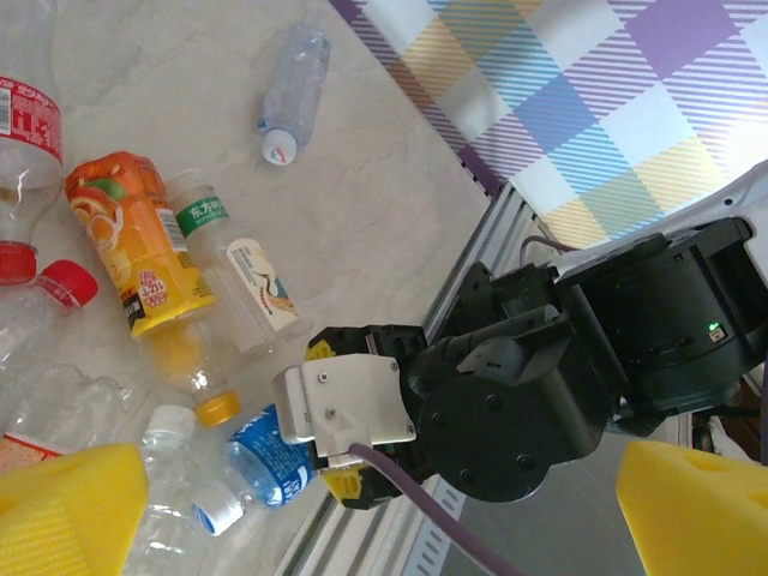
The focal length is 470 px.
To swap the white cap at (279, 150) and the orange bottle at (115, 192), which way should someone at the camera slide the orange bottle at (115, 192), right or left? right
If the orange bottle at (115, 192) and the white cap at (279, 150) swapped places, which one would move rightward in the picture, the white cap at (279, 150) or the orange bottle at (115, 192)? the orange bottle
